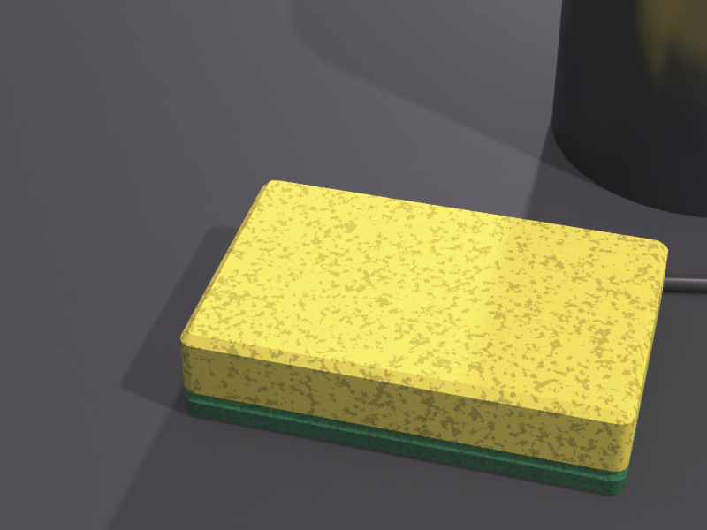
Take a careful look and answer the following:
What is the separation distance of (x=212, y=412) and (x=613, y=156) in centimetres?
14.1

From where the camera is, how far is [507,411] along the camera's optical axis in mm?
359

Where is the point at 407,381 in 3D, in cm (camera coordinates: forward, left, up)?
(36.2, -1.2, -2.6)

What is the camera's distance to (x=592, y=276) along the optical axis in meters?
0.390

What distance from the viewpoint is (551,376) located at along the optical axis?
36.2cm

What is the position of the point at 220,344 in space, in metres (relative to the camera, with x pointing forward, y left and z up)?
(0.372, 0.030, -0.018)

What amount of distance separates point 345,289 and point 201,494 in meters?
0.059

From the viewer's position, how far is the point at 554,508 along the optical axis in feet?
1.193

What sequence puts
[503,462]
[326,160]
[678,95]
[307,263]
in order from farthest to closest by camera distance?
[326,160] → [678,95] → [307,263] → [503,462]

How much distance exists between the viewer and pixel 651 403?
1.282ft

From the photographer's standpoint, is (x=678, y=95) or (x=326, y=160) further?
(x=326, y=160)

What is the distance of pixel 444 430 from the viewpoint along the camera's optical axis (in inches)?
14.47

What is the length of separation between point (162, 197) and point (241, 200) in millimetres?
22

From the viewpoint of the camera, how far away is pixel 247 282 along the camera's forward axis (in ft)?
1.274

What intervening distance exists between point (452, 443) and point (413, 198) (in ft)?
0.342

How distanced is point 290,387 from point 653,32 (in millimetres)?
137

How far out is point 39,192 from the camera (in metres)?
0.459

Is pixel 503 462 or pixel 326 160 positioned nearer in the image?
pixel 503 462

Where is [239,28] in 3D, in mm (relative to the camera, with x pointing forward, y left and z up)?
(532, 37, 76)

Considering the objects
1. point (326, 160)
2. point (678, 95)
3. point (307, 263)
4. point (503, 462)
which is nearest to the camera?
point (503, 462)

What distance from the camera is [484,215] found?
409 millimetres

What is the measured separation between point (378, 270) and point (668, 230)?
96 millimetres
